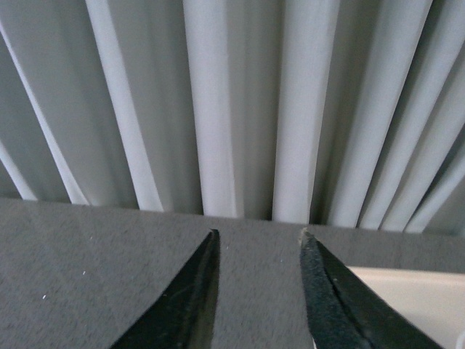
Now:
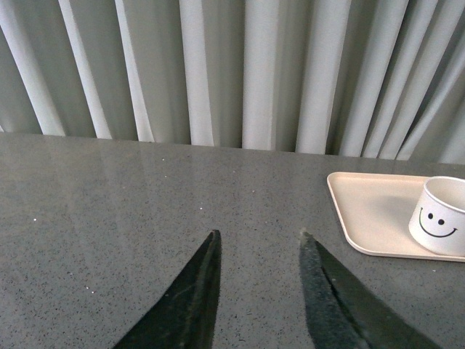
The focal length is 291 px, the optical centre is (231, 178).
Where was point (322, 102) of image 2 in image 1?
[302, 161]
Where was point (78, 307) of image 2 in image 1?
out of view
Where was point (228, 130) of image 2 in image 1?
[183, 190]
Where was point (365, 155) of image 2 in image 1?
[363, 226]
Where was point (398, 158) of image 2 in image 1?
[408, 230]
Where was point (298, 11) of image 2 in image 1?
[261, 42]
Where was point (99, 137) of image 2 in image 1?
[24, 197]
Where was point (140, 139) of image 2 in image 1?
[73, 202]
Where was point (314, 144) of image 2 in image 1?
[295, 210]
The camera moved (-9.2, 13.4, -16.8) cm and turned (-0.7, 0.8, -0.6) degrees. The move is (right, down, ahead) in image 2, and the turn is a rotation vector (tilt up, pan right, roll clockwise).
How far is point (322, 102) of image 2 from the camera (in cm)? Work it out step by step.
Match in image 1: (302, 161)
Lens distortion: small
With the camera's turn undone = (302, 161) rotated by (0.7, -0.8, 0.6) degrees = (298, 158)
Disparity in y = 158 − 102 = 56 px
Pixels from centre = 158 − 178 = -20 px
Depth = (focal length × move down − pixels from centre × move ahead) ÷ disparity = (291 × 13.4 − (-20) × (-16.8)) ÷ 56 = (3899.4 − 336) ÷ 56 = 3563.4 ÷ 56 = 63.6 cm
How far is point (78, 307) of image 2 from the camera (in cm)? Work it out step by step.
Match in image 1: out of view, so can't triangulate
Depth by eye ≈ 34.1 cm
